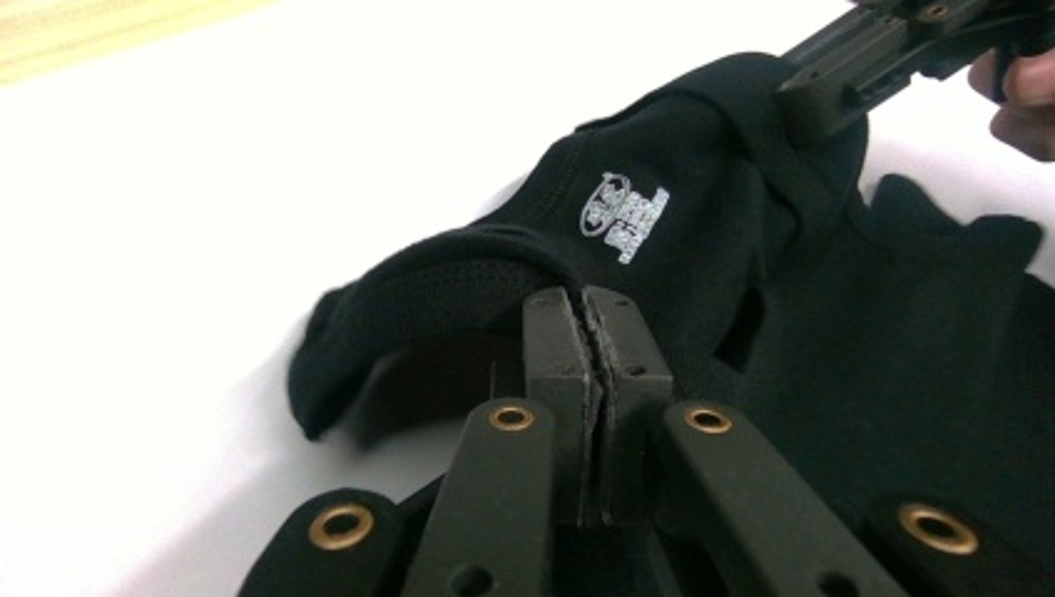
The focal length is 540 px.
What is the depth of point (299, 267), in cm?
19.7
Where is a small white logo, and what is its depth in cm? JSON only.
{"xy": [628, 215], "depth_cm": 17.6}
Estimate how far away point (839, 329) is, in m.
0.22
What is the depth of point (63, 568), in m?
0.14
